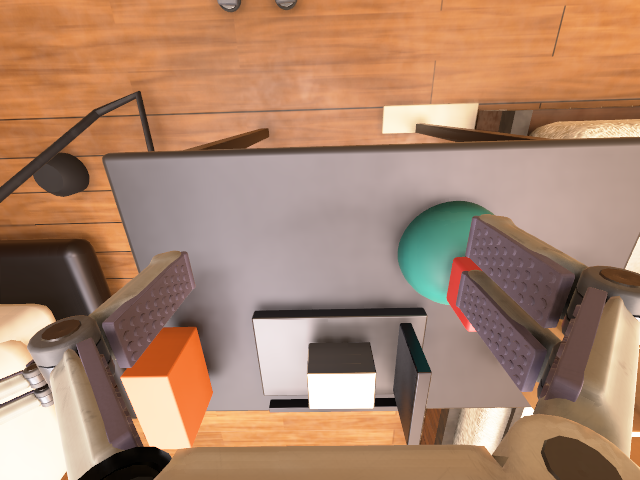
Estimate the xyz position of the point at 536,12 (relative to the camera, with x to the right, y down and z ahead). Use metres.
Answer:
(0.655, -0.688, 0.880)

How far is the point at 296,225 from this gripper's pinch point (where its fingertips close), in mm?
205

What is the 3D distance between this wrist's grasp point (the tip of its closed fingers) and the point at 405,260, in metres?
0.212

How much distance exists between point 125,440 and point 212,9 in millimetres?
1148

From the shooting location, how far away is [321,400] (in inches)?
13.74

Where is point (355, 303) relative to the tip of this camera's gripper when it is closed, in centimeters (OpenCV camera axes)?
(4.3, 7.0, 24.4)

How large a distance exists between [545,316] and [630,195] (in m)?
0.363

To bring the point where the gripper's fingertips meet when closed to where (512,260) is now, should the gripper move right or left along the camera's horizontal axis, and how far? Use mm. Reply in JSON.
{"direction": "right", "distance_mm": 60}

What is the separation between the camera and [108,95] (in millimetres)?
982

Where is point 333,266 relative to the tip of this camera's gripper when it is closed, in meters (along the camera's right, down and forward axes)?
(0.014, 0.021, 0.222)

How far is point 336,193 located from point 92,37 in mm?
1115

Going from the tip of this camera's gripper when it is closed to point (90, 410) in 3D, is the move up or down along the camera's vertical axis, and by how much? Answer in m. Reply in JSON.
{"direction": "down", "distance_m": 0.023}

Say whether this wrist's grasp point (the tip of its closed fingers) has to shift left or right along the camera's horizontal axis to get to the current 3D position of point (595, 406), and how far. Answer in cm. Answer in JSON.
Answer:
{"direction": "right", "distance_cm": 4.0}

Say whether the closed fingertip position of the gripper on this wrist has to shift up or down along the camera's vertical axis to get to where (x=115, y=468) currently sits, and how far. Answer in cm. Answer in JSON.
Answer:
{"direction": "down", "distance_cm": 2.6}

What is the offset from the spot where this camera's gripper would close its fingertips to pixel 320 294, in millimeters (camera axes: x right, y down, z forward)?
(-2, 58, 239)

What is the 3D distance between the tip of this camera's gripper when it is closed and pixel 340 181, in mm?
196

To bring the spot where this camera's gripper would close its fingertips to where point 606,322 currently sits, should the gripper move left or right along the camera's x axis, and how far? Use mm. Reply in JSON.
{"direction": "right", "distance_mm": 55}

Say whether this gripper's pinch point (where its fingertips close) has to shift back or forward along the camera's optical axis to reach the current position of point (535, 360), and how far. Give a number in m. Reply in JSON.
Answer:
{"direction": "back", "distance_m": 0.042}

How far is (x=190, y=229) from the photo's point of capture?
0.334 meters

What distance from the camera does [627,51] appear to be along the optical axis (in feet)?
3.013
